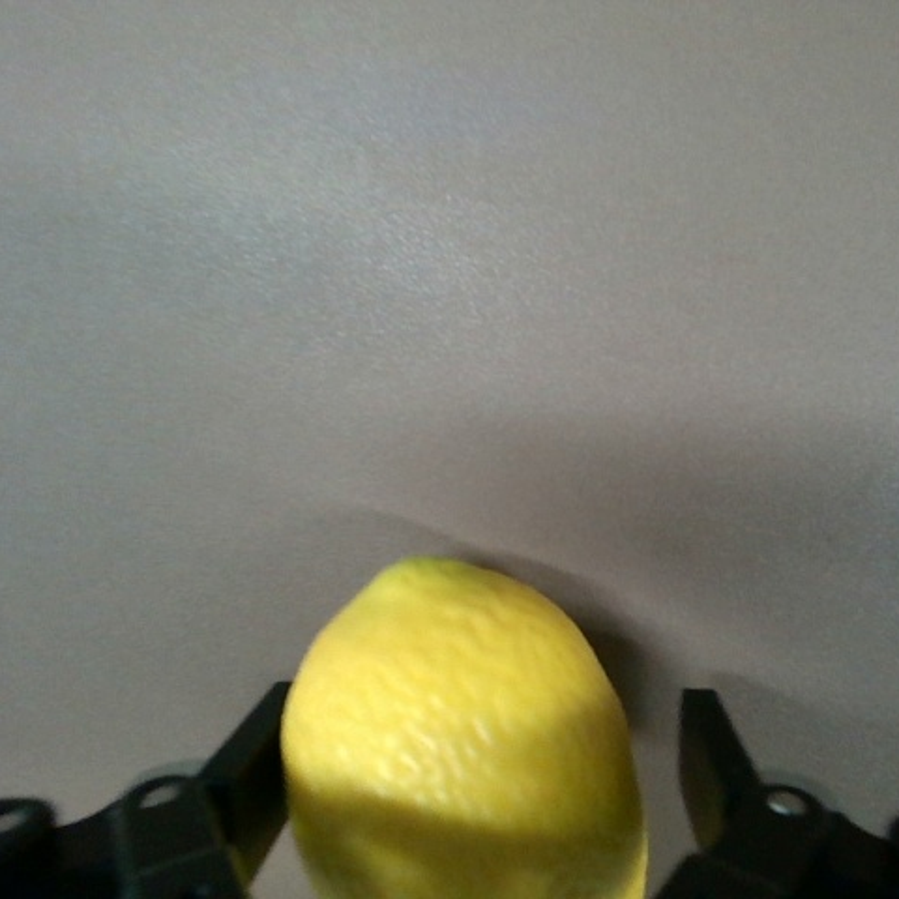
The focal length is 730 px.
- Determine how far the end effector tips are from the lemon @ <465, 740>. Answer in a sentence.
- The lemon @ <465, 740> lies roughly 6 cm from the fingertips.
